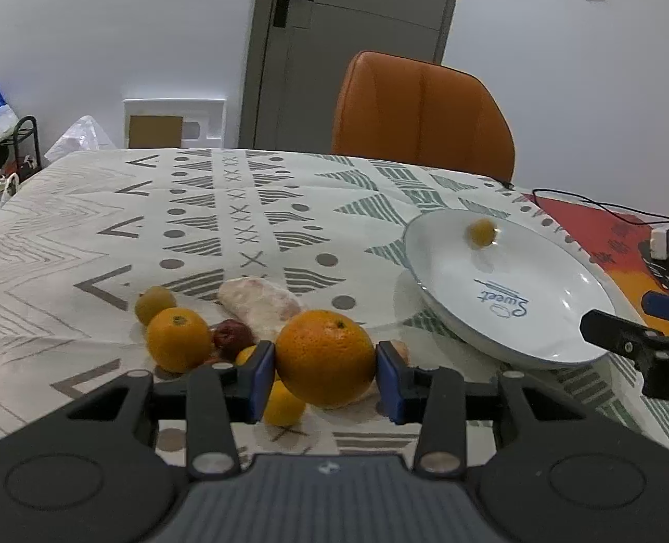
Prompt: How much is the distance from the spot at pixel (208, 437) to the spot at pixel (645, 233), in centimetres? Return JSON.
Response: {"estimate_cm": 89.1}

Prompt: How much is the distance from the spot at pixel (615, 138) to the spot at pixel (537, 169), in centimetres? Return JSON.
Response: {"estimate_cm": 34.0}

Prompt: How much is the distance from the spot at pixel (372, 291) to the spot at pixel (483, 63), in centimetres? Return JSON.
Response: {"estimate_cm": 145.1}

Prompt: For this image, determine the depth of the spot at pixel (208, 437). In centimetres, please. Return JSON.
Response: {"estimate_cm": 6.7}

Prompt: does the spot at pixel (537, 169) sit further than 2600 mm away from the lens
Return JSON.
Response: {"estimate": false}

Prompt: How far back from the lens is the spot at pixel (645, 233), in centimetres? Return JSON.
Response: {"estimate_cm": 62.3}

